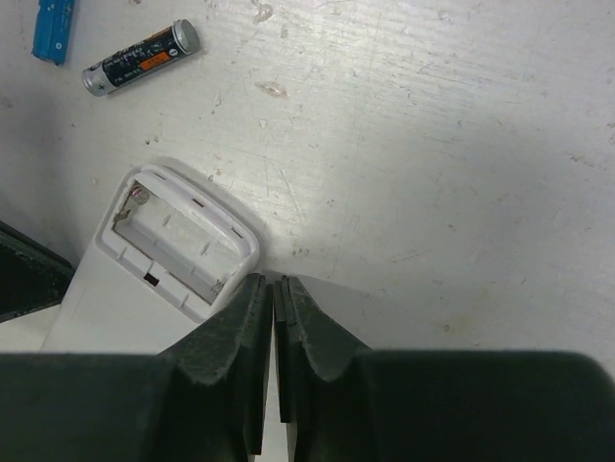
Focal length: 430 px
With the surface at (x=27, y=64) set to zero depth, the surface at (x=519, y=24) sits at -0.03 m.
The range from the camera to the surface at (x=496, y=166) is 0.13 m.
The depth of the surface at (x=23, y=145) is 0.16 m.
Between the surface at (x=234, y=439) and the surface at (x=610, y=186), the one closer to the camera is the surface at (x=234, y=439).
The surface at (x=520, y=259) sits 0.13 m from the camera.
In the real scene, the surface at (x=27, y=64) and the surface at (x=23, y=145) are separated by 0.03 m, point to point.
